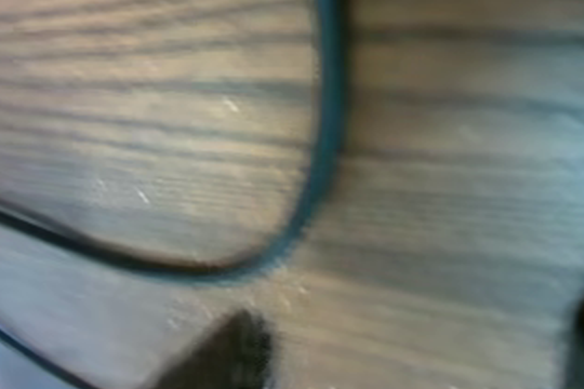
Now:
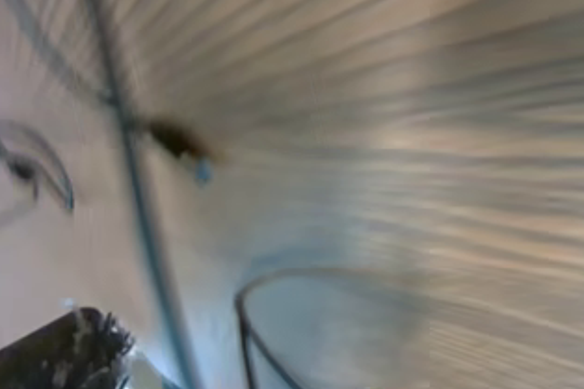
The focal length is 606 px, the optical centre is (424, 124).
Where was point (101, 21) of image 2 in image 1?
out of view
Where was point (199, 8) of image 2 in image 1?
out of view
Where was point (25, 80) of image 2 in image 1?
out of view
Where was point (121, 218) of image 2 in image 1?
out of view
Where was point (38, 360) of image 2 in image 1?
on the gripper
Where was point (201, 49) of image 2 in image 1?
out of view
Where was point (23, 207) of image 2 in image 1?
out of view
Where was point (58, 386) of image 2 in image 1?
on the gripper
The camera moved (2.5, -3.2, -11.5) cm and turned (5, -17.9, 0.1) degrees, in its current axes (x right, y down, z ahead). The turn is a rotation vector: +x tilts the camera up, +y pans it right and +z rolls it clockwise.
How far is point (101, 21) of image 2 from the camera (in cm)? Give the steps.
Match in image 1: out of view, so can't triangulate
Depth ≈ 26.3 cm
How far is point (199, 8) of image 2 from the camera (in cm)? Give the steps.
Match in image 1: out of view, so can't triangulate
Depth ≈ 20.2 cm
